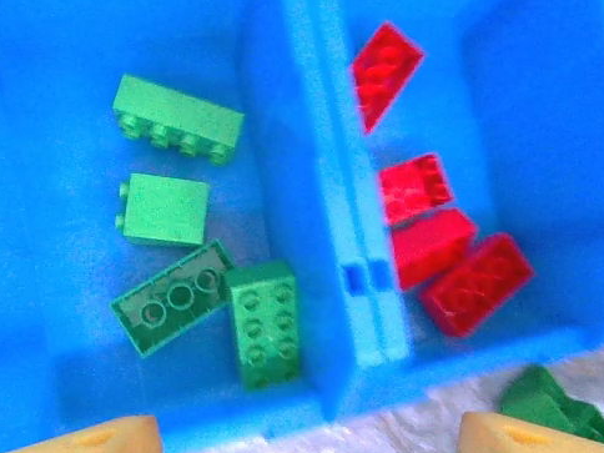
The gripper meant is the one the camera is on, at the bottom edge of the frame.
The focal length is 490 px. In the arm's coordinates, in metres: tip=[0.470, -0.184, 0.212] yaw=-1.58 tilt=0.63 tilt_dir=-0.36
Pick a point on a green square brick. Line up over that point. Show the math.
Green square brick: pixel (165, 207)
Spot straight below the gripper: (228, 366)
Offset right in the picture ≈ -0.035 m
Offset up in the picture ≈ 0.081 m
Picture right, in the arm's axes = (cos(yaw), sin(yaw)) = (cos(-1.58), sin(-1.58)) = (-0.009, -1.000)
Picture up, in the arm's axes = (-sin(yaw), cos(yaw)) = (1.000, -0.009)
Move = offset right × picture right + offset up × picture up = -0.035 × (-0.009, -1.000) + 0.081 × (1.000, -0.009) = (0.081, 0.034) m
New position = tip + move = (0.470, -0.184) + (0.081, 0.034) = (0.551, -0.150) m
Length of the move = √(0.081² + 0.034²) = 0.088 m
Lined up before moving (within 0.02 m)? 0.088 ≥ 0.02, so no
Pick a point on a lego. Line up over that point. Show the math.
Lego: pixel (167, 303)
Spot straight below the gripper: (228, 366)
Offset right in the picture ≈ -0.032 m
Offset up in the picture ≈ 0.034 m
Picture right, in the arm's axes = (cos(yaw), sin(yaw)) = (cos(-1.58), sin(-1.58)) = (-0.009, -1.000)
Picture up, in the arm's axes = (-sin(yaw), cos(yaw)) = (1.000, -0.009)
Move = offset right × picture right + offset up × picture up = -0.032 × (-0.009, -1.000) + 0.034 × (1.000, -0.009) = (0.034, 0.032) m
New position = tip + move = (0.470, -0.184) + (0.034, 0.032) = (0.504, -0.152) m
Length of the move = √(0.034² + 0.032²) = 0.047 m
Lined up before moving (within 0.02 m)? 0.047 ≥ 0.02, so no
